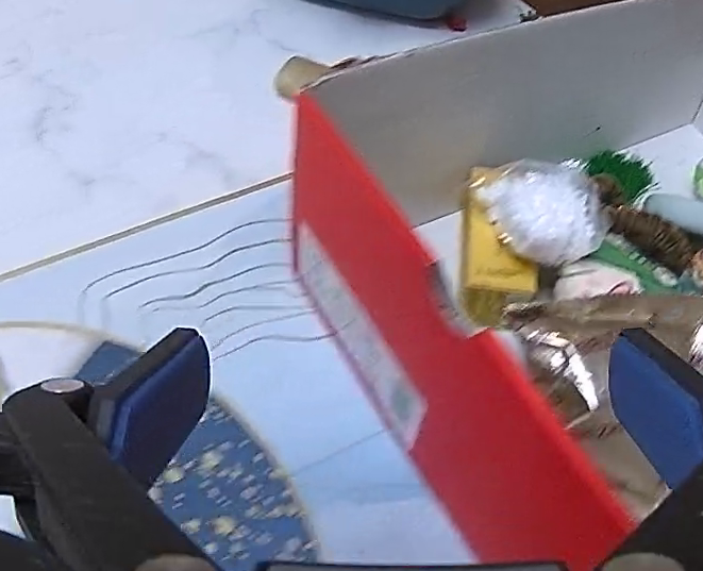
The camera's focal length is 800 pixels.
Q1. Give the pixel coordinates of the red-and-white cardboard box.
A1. (x=378, y=295)

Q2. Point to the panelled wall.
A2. This photo doesn't show any panelled wall.

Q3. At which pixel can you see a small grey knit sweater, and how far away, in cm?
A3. There isn't a small grey knit sweater in this view.

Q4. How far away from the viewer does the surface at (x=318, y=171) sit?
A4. 29.9 centimeters.

